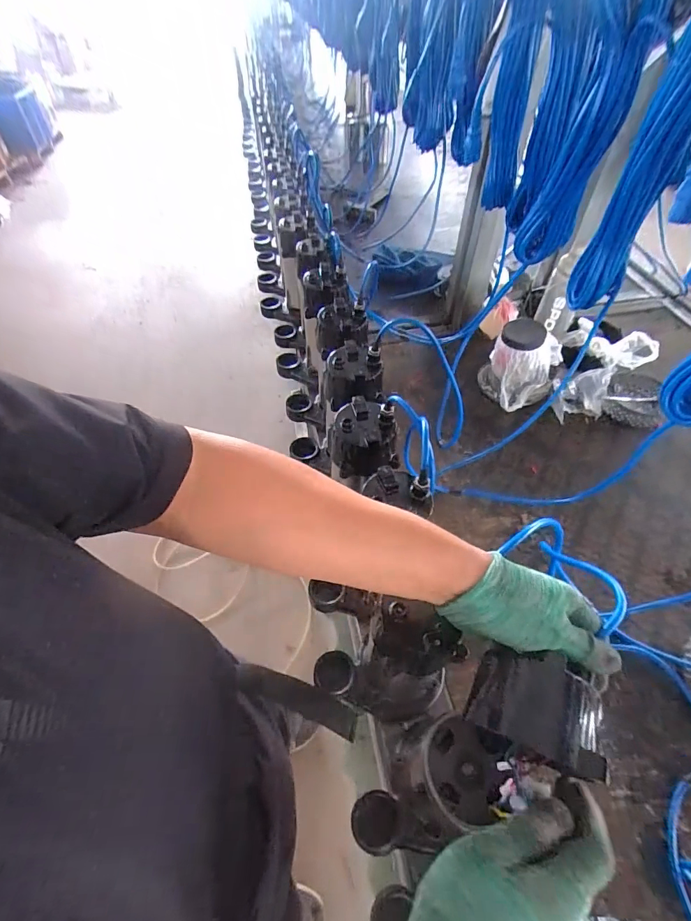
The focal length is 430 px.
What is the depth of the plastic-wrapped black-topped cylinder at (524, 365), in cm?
89.5
